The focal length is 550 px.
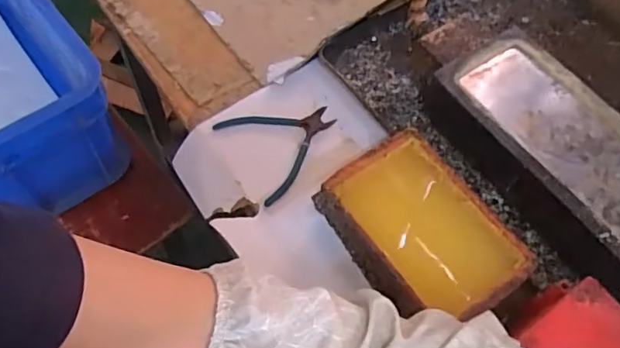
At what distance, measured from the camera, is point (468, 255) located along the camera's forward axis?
582 mm

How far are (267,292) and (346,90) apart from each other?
0.398m

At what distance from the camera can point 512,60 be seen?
660 millimetres

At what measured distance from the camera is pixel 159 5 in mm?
833

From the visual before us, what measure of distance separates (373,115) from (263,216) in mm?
192

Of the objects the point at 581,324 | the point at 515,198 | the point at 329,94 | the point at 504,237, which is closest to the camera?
the point at 581,324

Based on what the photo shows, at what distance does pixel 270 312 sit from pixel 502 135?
37.0 centimetres

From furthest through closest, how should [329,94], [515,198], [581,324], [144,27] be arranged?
[144,27] → [329,94] → [515,198] → [581,324]

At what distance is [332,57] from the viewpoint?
0.732 m

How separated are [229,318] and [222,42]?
1.732ft

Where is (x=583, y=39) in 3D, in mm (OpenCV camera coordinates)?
(393, -193, 794)

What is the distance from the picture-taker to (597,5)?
0.821 meters

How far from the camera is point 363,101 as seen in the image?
70.3 cm

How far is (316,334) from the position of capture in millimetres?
373

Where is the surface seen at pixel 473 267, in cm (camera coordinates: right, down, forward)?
(17.1, 9.8, 57.7)

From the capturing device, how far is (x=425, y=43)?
67.5cm

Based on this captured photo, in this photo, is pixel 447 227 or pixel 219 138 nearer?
pixel 447 227

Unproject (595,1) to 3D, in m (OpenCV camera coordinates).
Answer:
(0.426, -0.257, 0.824)

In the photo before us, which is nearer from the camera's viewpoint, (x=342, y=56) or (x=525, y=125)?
(x=525, y=125)

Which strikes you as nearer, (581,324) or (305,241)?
(581,324)

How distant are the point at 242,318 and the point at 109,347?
0.264 feet

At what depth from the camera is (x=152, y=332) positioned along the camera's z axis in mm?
320

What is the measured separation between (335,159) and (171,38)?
12.60 inches
